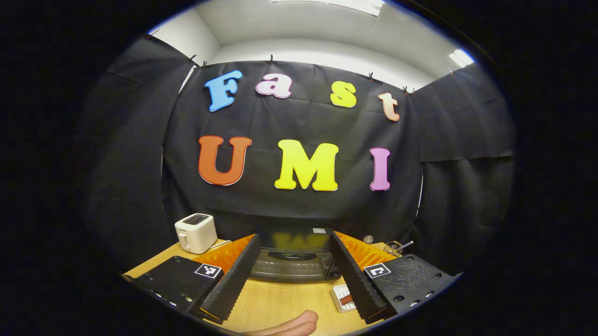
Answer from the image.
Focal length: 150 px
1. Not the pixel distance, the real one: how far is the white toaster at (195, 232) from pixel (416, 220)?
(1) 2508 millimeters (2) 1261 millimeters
2
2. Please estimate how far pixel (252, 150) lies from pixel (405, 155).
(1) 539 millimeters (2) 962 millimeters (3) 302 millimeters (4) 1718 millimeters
2
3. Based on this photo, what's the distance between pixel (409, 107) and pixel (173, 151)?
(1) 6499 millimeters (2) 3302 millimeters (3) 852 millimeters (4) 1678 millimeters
4
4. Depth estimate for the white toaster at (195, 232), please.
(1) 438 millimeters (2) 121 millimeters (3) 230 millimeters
1
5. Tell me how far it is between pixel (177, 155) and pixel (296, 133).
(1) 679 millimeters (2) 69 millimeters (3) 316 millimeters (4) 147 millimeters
1
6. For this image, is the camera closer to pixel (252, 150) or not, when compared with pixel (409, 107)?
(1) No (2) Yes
2
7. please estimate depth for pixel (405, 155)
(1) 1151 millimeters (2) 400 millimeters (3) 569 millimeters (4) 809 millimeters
4
